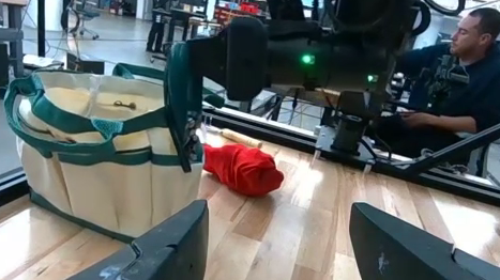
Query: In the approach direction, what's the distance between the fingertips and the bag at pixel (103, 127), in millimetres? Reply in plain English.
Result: The remaining forward travel before the fingers are even with the bag at pixel (103, 127) is 199 mm.
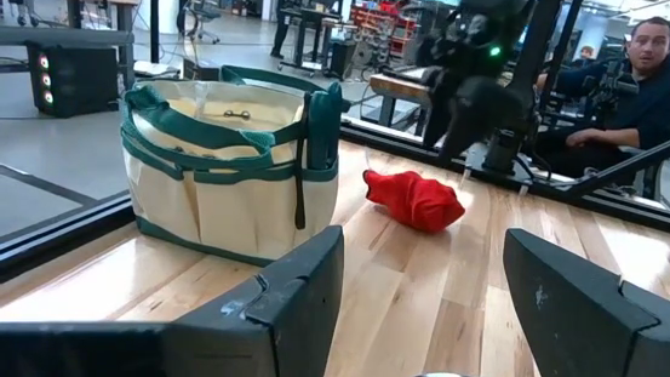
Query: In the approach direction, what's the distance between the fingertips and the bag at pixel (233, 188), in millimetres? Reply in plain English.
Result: The remaining forward travel before the fingers are even with the bag at pixel (233, 188) is 214 mm.
